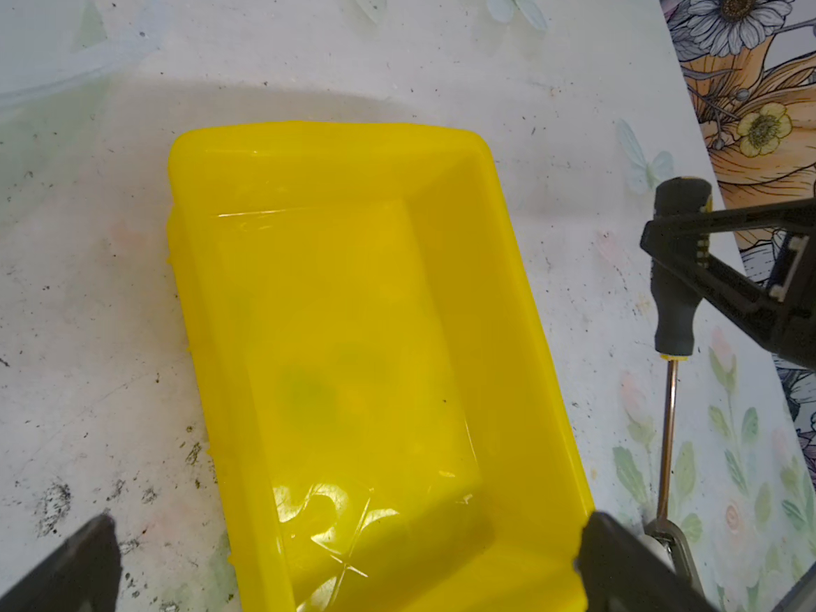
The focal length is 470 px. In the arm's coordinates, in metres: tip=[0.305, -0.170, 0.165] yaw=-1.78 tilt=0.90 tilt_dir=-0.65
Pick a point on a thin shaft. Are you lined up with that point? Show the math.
Thin shaft: pixel (667, 440)
Going straight down, the gripper lands at: (193, 492)
Offset right in the image ≈ 0.307 m
Offset up in the image ≈ 0.021 m
Image right, in the arm's axes = (cos(yaw), sin(yaw)) = (cos(-1.78), sin(-1.78)) = (-0.208, -0.978)
Image up, in the arm's axes = (-sin(yaw), cos(yaw)) = (0.978, -0.208)
Move = offset right × image right + offset up × image up = 0.307 × (-0.208, -0.978) + 0.021 × (0.978, -0.208) = (-0.043, -0.305) m
Goal = tip + move = (0.305, -0.170) + (-0.043, -0.305) = (0.262, -0.475) m
Length of the move = √((-0.043)² + (-0.305)²) = 0.308 m
Lined up (within 0.02 m)? 0.308 ≥ 0.02, so no
